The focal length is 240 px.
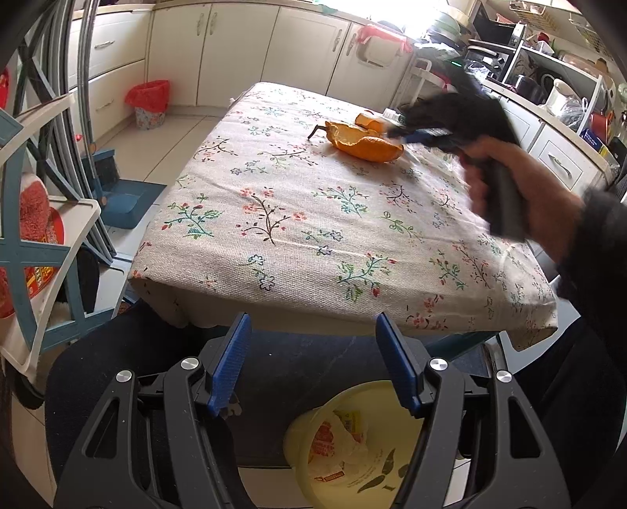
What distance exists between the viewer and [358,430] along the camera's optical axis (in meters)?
0.370

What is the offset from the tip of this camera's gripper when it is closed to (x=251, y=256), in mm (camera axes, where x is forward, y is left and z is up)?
(3, 34, 34)

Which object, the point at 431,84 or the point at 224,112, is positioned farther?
the point at 224,112

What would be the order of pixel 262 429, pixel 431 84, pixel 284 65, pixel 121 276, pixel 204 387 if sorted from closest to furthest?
pixel 204 387 → pixel 121 276 → pixel 262 429 → pixel 431 84 → pixel 284 65

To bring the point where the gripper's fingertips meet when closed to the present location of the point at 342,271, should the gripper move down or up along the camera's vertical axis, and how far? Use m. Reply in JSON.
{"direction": "up", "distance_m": 0.025}

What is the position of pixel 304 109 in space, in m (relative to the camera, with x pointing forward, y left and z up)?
(0.351, 0.012, 0.244)

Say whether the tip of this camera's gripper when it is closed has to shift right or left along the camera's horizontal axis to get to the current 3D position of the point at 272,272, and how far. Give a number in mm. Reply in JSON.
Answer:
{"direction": "left", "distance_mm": 21}

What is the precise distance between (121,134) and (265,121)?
48.81 inches

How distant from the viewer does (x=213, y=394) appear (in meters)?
0.063

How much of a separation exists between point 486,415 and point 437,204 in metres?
0.251

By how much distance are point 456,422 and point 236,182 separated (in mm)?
192

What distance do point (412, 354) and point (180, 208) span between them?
15.5 centimetres

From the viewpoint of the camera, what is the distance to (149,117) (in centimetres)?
90.5

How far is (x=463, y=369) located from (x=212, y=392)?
2.605 ft

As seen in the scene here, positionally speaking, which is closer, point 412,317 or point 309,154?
point 412,317

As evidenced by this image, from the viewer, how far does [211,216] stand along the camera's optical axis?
0.145 metres

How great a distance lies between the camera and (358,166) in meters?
0.257

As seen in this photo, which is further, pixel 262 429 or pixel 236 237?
pixel 262 429

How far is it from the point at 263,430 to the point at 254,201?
0.460m

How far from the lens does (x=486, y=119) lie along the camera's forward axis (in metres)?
0.144

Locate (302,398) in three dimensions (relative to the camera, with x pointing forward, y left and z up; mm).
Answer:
(457, 19, -311)

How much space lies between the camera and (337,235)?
0.167 m

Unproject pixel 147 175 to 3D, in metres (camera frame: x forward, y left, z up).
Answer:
(0.751, 0.646, 0.313)

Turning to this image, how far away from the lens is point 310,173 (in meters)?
0.215

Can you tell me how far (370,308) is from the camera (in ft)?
0.458

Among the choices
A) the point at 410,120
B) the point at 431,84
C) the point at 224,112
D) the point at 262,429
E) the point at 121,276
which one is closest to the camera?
the point at 410,120

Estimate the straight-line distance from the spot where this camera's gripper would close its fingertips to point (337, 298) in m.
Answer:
0.019
